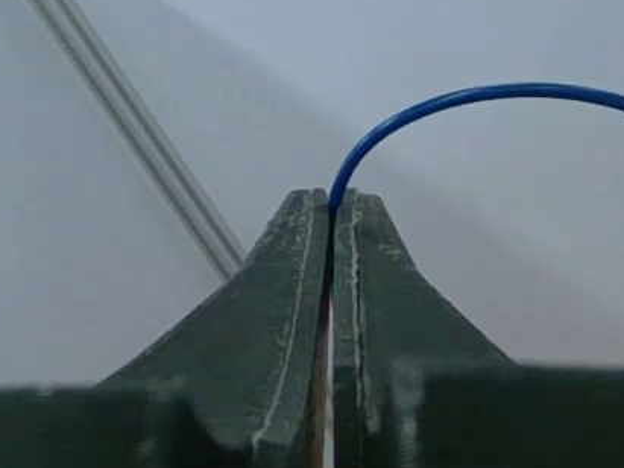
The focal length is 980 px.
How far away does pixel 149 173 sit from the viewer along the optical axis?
109.9cm

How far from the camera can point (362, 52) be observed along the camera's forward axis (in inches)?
34.42

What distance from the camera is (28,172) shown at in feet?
3.30

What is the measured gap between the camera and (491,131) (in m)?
0.85

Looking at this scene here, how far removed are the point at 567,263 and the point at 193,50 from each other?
42.2cm

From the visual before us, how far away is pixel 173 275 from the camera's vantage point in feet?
3.61

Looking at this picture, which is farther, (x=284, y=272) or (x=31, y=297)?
(x=31, y=297)

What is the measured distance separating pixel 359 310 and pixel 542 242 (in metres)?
0.83

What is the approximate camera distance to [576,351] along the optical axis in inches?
37.87

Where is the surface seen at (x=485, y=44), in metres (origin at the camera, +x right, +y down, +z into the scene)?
(0.144, -0.157, 0.798)

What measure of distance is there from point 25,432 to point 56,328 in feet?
3.28

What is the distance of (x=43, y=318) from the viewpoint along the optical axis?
0.99 metres

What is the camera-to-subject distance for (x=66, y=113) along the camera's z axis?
1047 millimetres

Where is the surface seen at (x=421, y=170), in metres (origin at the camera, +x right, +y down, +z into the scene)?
(0.104, -0.061, 0.925)

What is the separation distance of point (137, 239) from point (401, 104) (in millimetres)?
355

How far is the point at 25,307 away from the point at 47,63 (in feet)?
0.86

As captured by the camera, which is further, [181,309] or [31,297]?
[181,309]

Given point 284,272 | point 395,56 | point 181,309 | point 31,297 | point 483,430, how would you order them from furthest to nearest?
point 181,309 → point 31,297 → point 395,56 → point 284,272 → point 483,430

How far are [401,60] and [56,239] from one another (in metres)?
0.41

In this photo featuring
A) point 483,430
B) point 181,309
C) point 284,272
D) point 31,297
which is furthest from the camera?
point 181,309

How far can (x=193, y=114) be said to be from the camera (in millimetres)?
1045

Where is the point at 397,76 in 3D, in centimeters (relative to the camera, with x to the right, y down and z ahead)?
(7.6, -14.2, 86.8)

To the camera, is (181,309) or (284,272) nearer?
(284,272)
